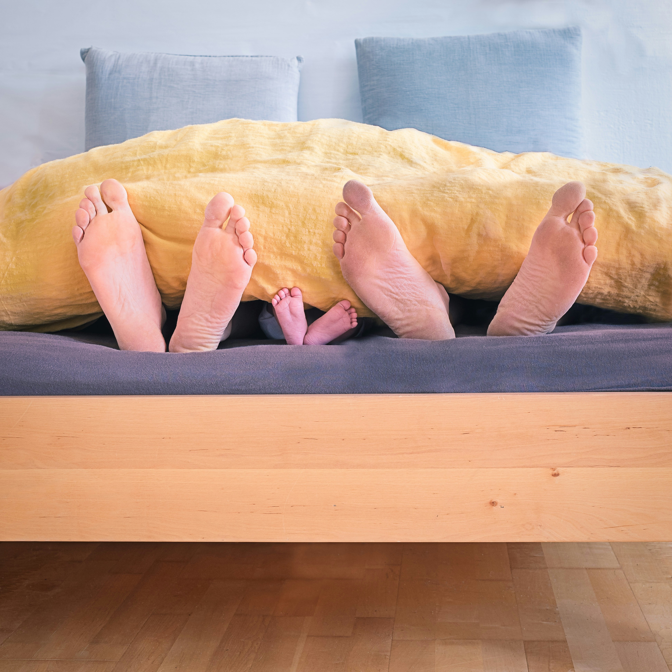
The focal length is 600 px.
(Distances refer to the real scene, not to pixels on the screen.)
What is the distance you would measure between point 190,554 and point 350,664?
18.1 inches

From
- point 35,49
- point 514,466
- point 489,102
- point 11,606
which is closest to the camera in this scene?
point 514,466

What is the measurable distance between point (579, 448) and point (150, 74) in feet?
5.97

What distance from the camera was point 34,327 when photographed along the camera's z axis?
1.04 meters

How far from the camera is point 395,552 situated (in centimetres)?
117

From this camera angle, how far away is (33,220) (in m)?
1.01

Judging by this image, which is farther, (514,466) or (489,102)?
(489,102)

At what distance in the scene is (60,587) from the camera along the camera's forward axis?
3.49ft

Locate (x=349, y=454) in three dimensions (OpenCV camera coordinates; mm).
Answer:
(16, 145, 735)

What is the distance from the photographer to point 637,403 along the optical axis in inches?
27.9

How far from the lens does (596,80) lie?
222 centimetres

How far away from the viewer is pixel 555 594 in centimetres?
100

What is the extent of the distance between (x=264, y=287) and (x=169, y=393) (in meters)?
0.24

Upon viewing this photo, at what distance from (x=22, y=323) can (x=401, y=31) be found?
1.83 metres

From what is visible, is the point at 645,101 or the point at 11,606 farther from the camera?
the point at 645,101

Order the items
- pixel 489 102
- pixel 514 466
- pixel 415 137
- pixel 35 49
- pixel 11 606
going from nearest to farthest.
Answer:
pixel 514 466
pixel 11 606
pixel 415 137
pixel 489 102
pixel 35 49

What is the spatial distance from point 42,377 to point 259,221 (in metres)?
0.37

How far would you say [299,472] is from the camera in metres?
0.74

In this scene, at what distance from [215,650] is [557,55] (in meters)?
1.94

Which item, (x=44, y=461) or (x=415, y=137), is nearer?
(x=44, y=461)

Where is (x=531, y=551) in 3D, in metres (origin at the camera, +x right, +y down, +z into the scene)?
(0.38, 0.42, 1.17)

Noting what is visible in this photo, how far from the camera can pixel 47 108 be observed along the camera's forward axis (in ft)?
7.67

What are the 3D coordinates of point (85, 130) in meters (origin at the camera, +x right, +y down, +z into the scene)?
(-0.86, -0.71, 2.06)
